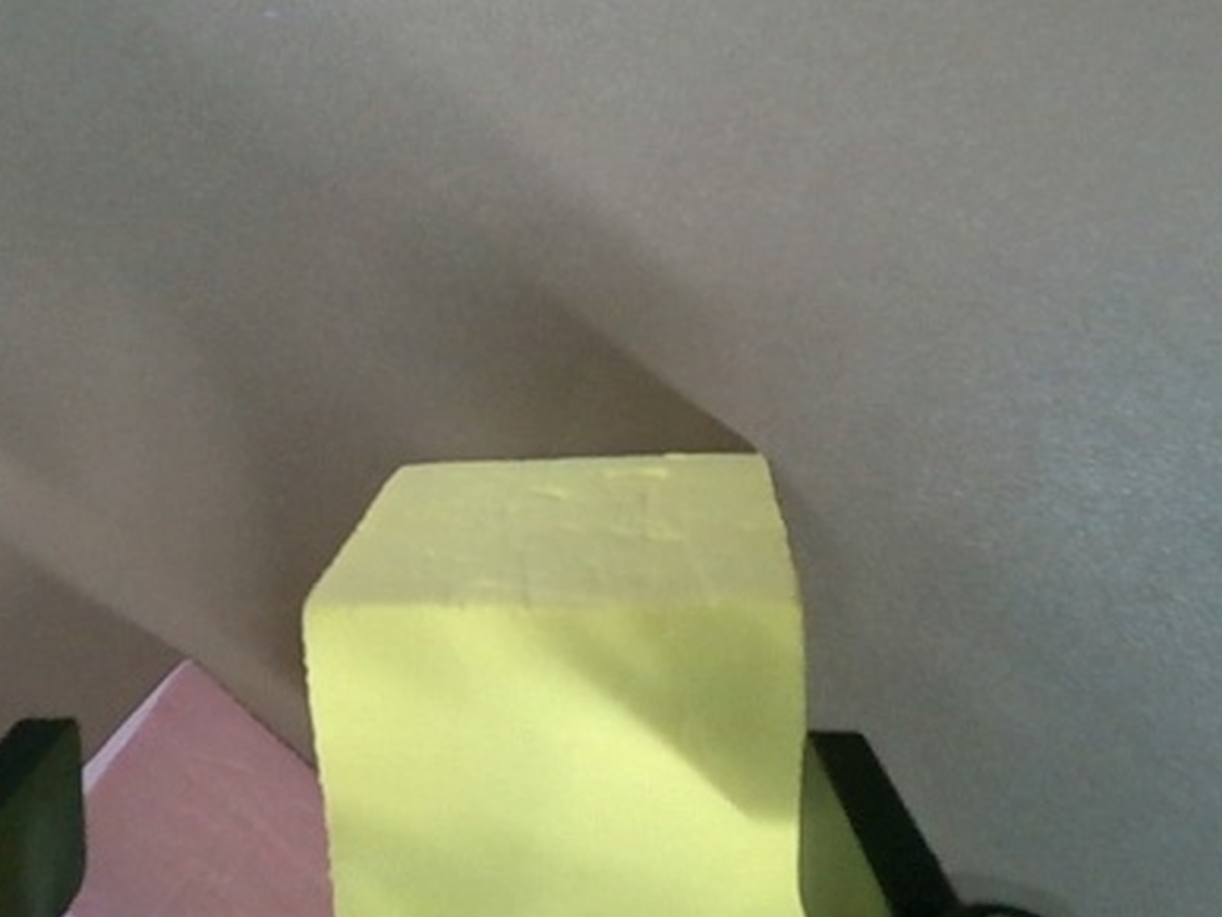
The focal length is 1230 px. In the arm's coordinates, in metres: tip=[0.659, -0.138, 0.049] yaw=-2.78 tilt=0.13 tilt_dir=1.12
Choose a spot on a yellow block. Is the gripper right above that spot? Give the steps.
Yellow block: pixel (562, 735)
Going straight down, the gripper lands at: (443, 793)
Gap right in the image ≈ 0.017 m
Gap up in the image ≈ 0.013 m
Image right, in the arm's axes = (cos(yaw), sin(yaw)) = (cos(-2.78), sin(-2.78)) = (-0.935, -0.354)
Image up, in the arm's axes = (-sin(yaw), cos(yaw)) = (0.354, -0.935)
Move = gap right · image right + gap up · image up = 0.017 · (-0.935, -0.354) + 0.013 · (0.354, -0.935) = (-0.011, -0.018) m
Target = tip + move = (0.659, -0.138) + (-0.011, -0.018) = (0.648, -0.156) m
Distance to move = √((-0.011)² + (-0.018)²) = 0.021 m
Lined up (within 0.02 m)? 0.021 ≥ 0.02, so no
